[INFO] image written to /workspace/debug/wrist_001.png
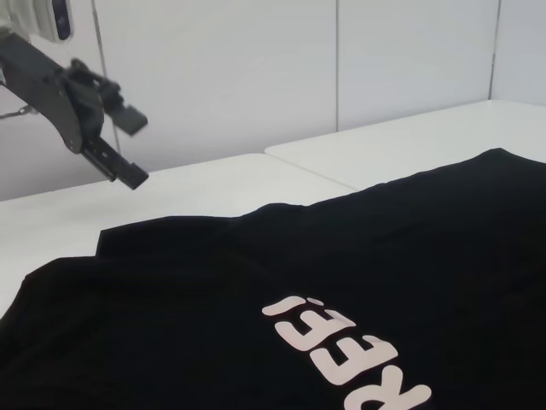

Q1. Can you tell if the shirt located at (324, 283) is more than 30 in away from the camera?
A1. No

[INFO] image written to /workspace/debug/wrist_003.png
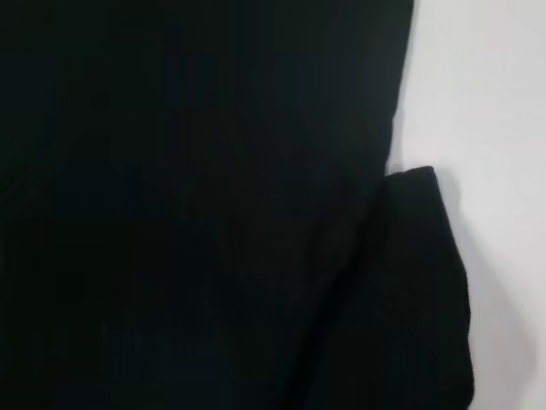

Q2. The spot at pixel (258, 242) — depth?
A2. The depth is 9.0 in.

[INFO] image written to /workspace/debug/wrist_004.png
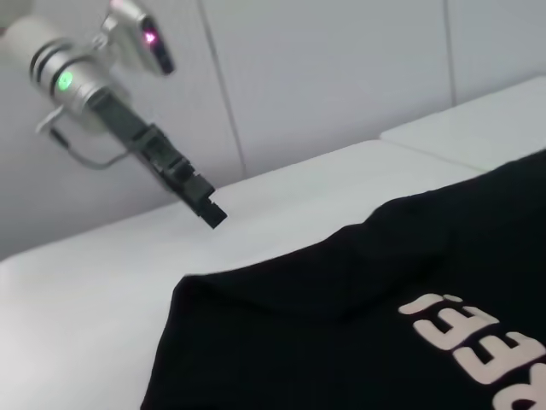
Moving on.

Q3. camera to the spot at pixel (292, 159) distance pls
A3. Close to 35.1 in.

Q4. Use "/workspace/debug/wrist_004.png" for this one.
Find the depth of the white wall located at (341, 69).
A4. The depth is 34.2 in.

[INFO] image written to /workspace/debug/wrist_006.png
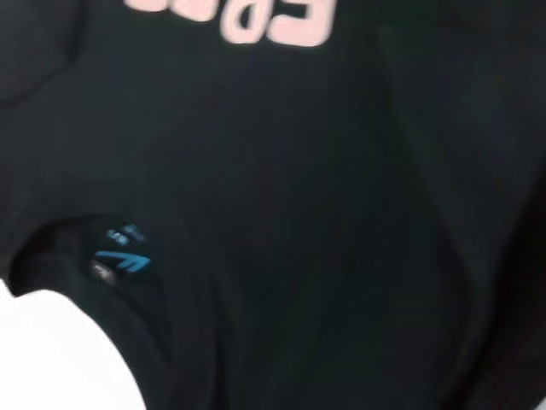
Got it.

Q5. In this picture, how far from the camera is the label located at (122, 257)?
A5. Looks like 12.1 in.

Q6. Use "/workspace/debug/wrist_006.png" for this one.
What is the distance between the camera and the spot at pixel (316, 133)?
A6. 9.9 in from the camera.

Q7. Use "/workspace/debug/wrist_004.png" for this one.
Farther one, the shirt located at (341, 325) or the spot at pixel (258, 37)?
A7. Probably the spot at pixel (258, 37).

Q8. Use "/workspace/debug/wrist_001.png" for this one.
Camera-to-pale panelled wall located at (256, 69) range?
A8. I'd estimate 34.5 in.

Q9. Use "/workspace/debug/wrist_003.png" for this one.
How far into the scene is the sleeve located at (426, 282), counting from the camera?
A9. I'd say 8.1 in.

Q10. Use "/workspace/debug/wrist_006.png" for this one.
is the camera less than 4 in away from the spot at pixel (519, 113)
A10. No

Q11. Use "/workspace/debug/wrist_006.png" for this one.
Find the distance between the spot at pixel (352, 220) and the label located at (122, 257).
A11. It comes to 5.8 in.

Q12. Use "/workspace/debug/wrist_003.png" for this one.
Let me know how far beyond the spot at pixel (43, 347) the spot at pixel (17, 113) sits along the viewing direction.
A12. by 2.0 in

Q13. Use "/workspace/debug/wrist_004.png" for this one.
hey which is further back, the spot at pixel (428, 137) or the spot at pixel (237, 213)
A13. the spot at pixel (428, 137)

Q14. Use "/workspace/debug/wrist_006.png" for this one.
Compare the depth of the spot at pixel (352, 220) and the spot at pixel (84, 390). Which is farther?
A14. The more distant is the spot at pixel (84, 390).

